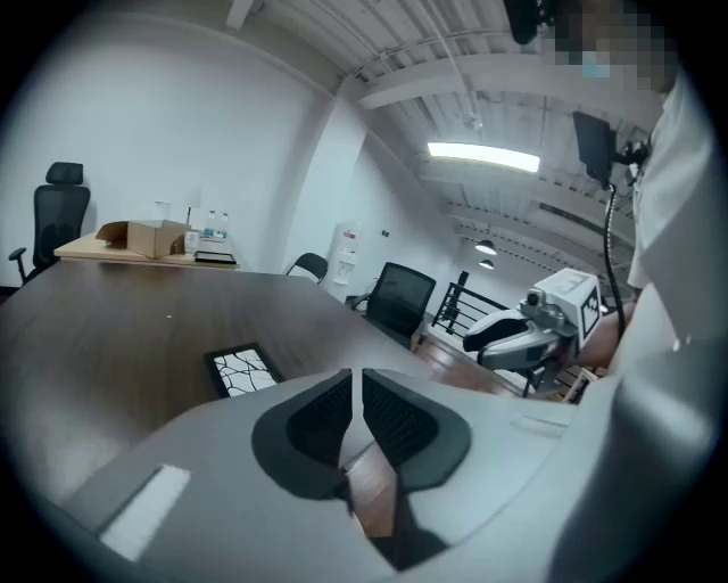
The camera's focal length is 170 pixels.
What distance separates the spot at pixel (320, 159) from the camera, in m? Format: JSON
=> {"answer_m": 1.38}
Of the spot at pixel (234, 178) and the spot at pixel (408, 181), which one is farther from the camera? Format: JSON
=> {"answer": "spot at pixel (408, 181)"}
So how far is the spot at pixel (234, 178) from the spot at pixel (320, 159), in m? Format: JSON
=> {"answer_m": 0.79}
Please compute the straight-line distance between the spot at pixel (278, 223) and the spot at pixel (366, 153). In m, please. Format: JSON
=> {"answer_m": 1.44}
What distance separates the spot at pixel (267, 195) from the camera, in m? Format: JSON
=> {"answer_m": 1.37}
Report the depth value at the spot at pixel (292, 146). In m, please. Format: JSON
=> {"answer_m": 1.30}
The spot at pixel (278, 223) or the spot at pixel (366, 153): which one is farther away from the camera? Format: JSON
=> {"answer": "spot at pixel (366, 153)"}
